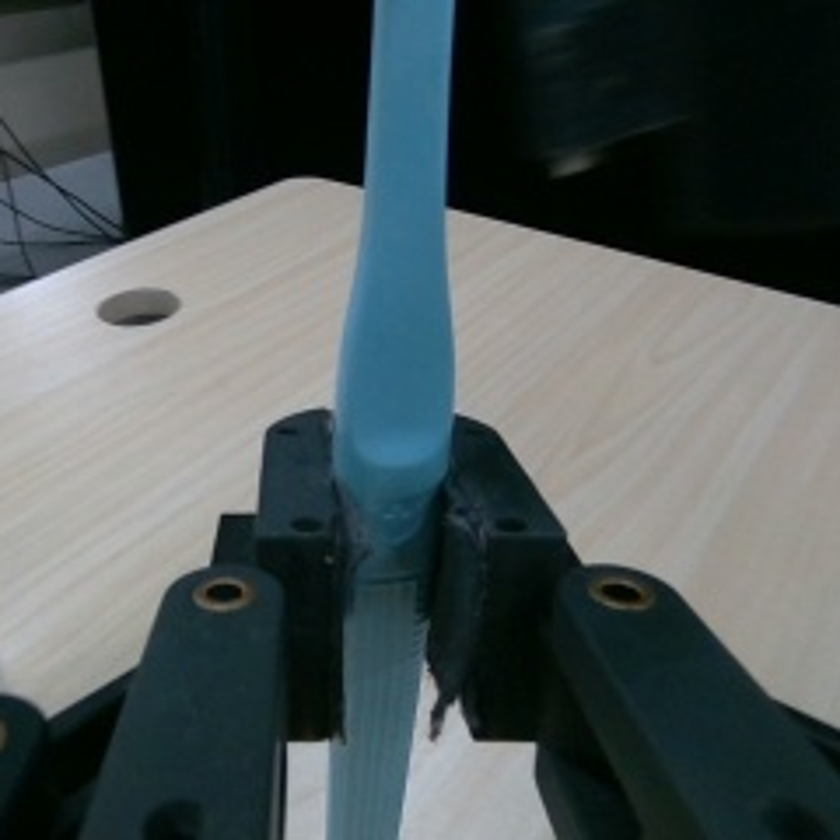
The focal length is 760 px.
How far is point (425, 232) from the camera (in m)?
0.08
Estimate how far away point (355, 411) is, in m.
0.08
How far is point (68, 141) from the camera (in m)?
1.70
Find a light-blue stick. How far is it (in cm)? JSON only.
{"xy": [393, 379], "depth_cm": 8.1}
